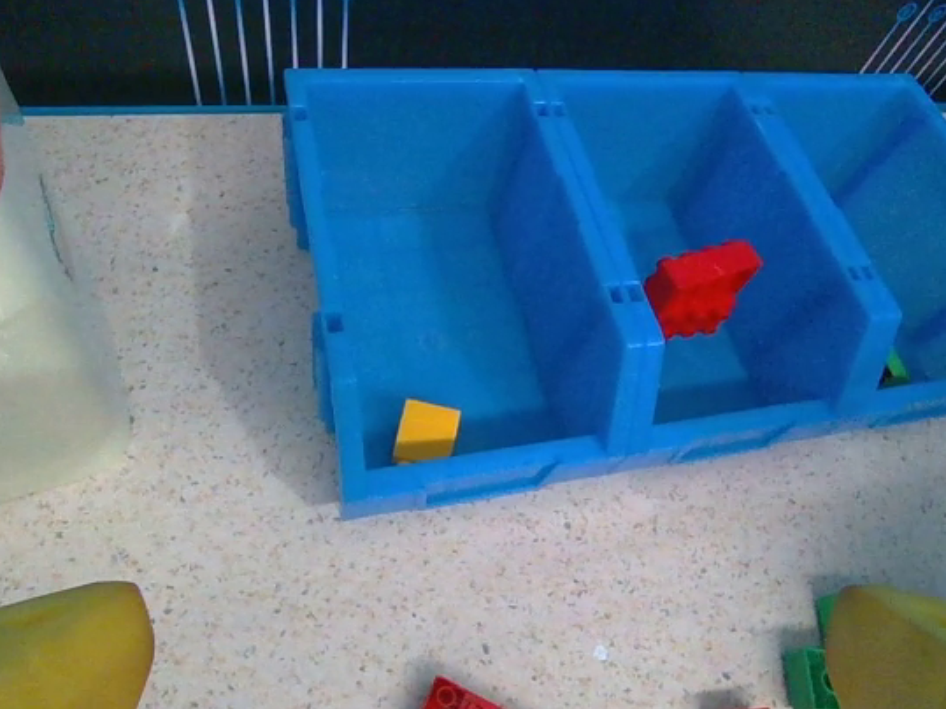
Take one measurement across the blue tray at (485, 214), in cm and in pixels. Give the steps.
Real size ~ 24.8 cm
Opposite edges: (640, 72), (698, 457)
Size in pixels = sqrt((698 - 640)**2 + (457 - 72)**2) = 389 px
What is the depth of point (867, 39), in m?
0.63
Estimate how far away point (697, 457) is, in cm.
40.2
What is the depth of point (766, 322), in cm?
45.7
